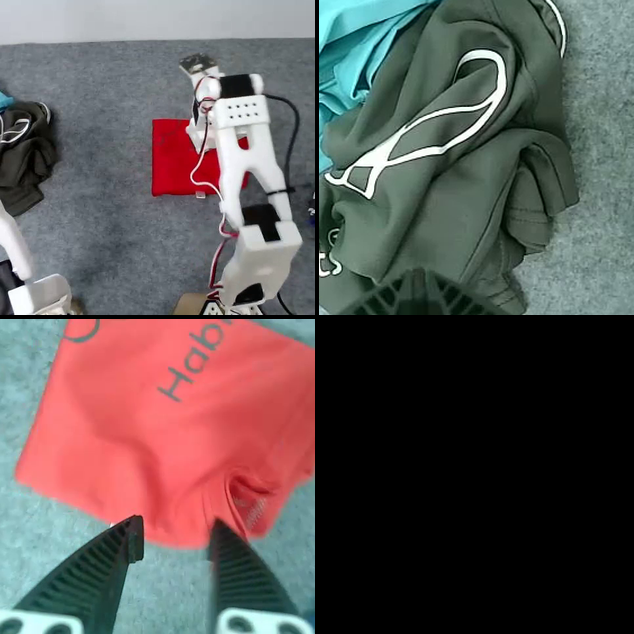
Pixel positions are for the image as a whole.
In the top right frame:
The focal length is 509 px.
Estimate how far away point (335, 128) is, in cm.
23.7
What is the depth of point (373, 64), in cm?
24.2
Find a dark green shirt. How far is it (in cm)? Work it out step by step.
Location: (457, 128)
Endpoints: (322, 146), (568, 152)
Apparent size = √((568 - 322)² + (152 - 146)²) = 246 px
Actual size ≈ 11.5 cm
Distance = focal length × actual size / apparent size = 509 × 11.5 / 246 = 23.8 cm
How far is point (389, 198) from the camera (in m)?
0.22
